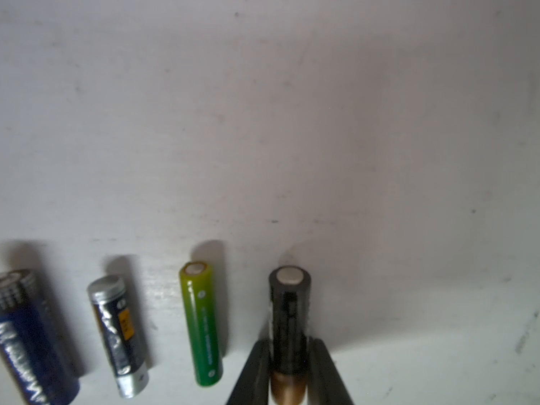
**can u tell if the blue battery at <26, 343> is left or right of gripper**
Left

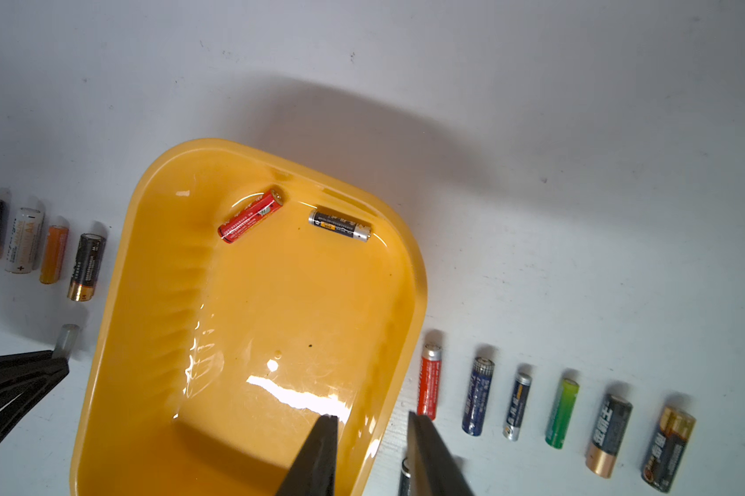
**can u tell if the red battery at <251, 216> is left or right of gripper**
Left

